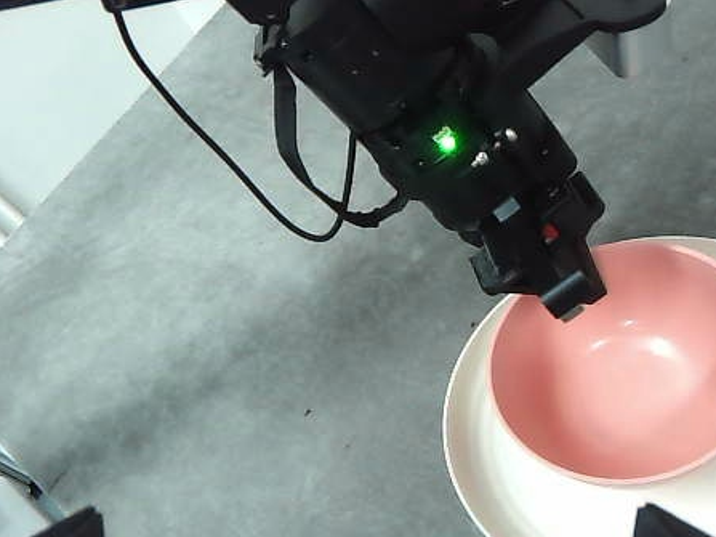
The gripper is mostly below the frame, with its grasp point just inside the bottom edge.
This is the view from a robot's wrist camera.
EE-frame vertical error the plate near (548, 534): 141 millimeters down
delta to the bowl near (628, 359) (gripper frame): 140 millimeters right, 72 millimeters down, 259 millimeters forward
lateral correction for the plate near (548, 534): right
